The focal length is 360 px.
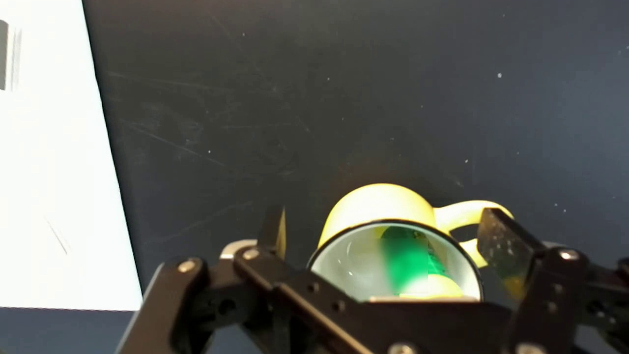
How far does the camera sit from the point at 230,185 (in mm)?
283

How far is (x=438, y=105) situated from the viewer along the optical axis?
24.7 centimetres

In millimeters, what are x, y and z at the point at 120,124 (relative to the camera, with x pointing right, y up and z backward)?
(-152, 42, -280)

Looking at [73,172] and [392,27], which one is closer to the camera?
[392,27]

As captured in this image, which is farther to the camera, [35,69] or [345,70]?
[35,69]

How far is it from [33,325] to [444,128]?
41.6 cm

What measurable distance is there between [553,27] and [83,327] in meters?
0.453

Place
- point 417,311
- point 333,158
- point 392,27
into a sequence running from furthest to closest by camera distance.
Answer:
point 333,158
point 392,27
point 417,311

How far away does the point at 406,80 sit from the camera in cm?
24.5

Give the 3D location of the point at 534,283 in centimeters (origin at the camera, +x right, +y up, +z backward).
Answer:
(5.7, -2.7, -9.4)

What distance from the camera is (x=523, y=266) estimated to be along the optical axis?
0.128m

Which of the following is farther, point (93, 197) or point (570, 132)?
point (93, 197)

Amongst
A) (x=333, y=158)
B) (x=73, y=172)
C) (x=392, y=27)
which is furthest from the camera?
(x=73, y=172)

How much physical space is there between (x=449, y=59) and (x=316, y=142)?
0.106 metres

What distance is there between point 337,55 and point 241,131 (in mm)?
89

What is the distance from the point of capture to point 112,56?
26.6 centimetres

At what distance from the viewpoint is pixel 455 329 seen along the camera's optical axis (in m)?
0.086

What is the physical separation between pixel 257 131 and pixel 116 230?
6.06 inches

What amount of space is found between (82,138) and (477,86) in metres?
0.297

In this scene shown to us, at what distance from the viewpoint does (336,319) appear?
8.1 centimetres

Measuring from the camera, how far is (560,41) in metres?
0.227

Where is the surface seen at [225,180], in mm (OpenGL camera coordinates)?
(-71, -1, -282)

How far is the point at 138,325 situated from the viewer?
84mm
